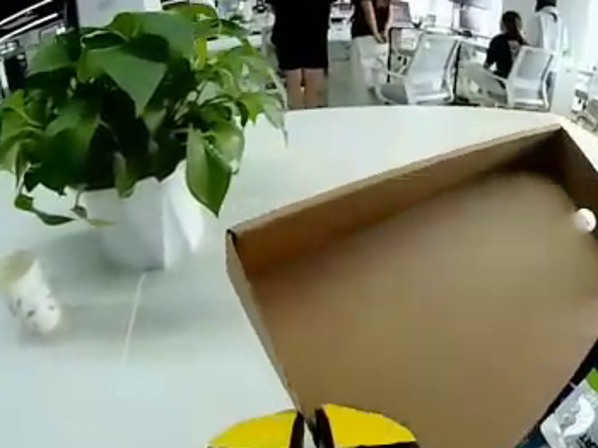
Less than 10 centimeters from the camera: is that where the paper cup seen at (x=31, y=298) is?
Nope

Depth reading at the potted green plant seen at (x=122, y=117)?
28.3 centimeters

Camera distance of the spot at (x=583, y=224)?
23.5 centimeters

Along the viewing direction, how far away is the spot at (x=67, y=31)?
26.7 centimeters

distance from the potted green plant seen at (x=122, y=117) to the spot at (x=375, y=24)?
258.1 centimeters

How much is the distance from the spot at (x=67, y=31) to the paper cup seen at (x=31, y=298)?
27.7 centimeters

